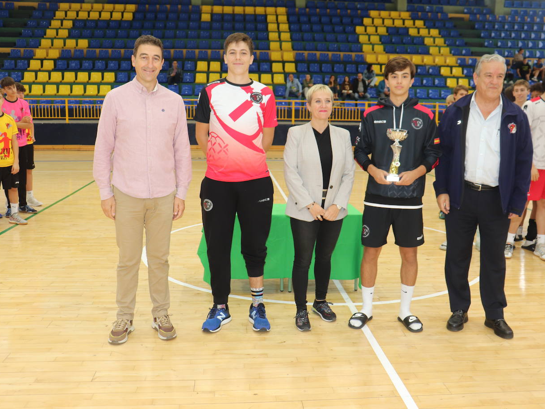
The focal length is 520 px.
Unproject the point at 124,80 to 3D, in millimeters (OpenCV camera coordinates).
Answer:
(-4778, -3998, 16898)

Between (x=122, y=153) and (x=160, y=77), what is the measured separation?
15222 millimetres

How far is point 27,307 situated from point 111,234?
2.27 metres

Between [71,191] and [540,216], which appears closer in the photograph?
[540,216]

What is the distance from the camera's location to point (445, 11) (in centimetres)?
2307

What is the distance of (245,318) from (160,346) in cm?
70

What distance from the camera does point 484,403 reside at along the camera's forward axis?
2.64 m

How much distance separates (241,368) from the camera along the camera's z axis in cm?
302

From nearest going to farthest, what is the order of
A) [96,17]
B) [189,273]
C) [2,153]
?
1. [189,273]
2. [2,153]
3. [96,17]

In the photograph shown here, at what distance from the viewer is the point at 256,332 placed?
3.53 meters

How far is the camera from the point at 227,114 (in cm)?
333

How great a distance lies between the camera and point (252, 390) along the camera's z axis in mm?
2765

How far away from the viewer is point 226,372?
297 centimetres

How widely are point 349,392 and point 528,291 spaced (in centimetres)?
237

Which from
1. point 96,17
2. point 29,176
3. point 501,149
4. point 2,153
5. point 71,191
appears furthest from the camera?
point 96,17

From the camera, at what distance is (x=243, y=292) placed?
4.35m

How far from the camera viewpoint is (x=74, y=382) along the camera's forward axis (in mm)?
2848

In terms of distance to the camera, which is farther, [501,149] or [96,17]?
[96,17]

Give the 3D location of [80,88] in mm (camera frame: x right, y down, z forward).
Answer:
(-6013, -3638, 16414)

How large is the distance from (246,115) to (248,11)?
61.6 feet

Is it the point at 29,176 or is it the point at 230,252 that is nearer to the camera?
the point at 230,252

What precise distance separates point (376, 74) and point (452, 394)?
1593cm

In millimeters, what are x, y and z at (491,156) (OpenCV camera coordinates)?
(1433, -314, 3360)
